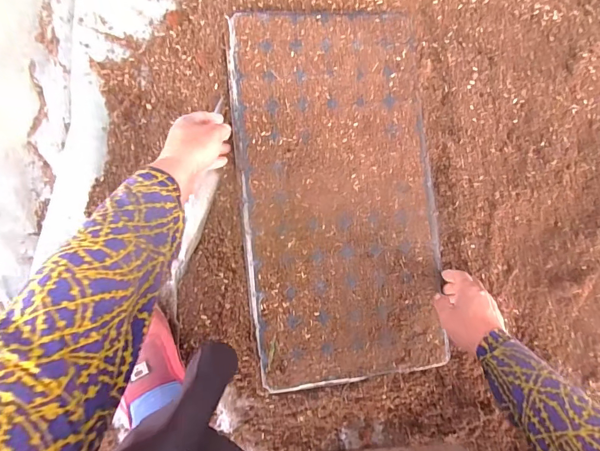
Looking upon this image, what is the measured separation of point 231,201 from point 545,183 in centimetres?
47.2

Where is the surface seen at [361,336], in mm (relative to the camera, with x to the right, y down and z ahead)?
(89, 157, 535)

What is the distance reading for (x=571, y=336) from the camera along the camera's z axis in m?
0.535

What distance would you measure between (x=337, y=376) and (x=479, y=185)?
1.140 ft

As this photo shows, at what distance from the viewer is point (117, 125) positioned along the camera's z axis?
557 mm

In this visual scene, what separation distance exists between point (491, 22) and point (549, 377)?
0.505m

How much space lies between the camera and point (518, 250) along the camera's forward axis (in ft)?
1.791

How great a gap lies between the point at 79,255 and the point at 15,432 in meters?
0.120

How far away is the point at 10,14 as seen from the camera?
54.5 centimetres

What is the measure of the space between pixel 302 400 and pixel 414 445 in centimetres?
18.4

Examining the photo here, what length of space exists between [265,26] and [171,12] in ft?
0.481

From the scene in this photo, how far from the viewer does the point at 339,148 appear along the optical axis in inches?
21.35

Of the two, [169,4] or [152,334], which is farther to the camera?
[169,4]

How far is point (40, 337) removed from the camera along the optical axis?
24.2 cm

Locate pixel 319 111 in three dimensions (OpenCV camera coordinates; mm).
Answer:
(30, -164, 542)

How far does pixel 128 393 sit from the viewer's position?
18.85 inches

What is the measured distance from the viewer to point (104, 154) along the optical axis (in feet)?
1.811

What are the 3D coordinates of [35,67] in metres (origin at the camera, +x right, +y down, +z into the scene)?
(-0.363, -0.219, 0.555)

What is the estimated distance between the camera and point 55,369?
0.768 ft
